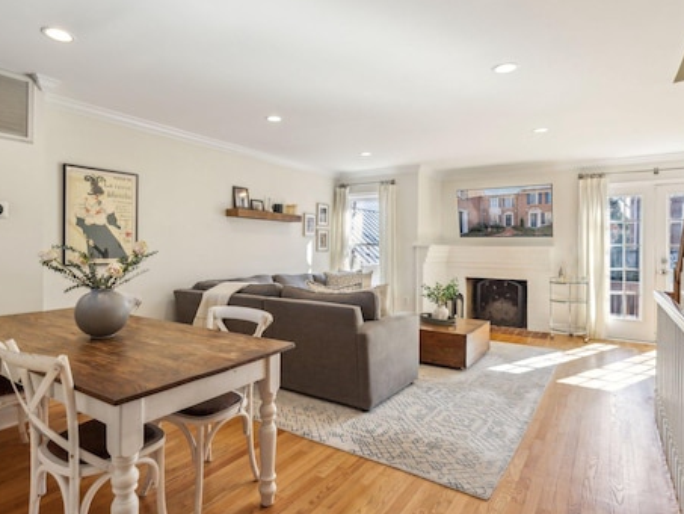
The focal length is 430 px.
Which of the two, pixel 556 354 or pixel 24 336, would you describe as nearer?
pixel 24 336

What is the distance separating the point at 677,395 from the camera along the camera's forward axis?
7.54 ft

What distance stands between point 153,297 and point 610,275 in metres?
5.66

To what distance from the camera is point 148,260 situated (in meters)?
4.00

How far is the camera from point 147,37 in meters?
2.32

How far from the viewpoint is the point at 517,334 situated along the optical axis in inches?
239

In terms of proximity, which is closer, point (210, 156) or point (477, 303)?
point (210, 156)

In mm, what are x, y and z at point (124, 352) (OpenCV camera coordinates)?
(-945, 414, 1818)

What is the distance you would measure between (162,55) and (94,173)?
1.52 meters

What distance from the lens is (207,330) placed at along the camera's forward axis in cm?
228

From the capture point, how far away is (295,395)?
3.45m

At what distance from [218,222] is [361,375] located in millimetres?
2599

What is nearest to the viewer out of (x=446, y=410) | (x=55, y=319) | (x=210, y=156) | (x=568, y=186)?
(x=55, y=319)

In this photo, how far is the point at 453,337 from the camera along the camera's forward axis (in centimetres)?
429

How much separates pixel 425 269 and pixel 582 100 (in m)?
3.25

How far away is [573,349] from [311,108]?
4099mm

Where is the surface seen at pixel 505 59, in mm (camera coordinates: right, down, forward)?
(994, -1214, 2681)

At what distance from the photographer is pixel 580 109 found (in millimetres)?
3696

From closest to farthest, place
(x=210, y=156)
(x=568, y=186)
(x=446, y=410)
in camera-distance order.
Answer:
(x=446, y=410) → (x=210, y=156) → (x=568, y=186)

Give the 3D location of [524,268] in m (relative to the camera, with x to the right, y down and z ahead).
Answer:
(2.56, 0.15, 6.27)

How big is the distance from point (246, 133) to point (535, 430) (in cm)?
362

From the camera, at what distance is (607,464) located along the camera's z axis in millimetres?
2557

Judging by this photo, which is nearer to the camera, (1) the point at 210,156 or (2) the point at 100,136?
(2) the point at 100,136
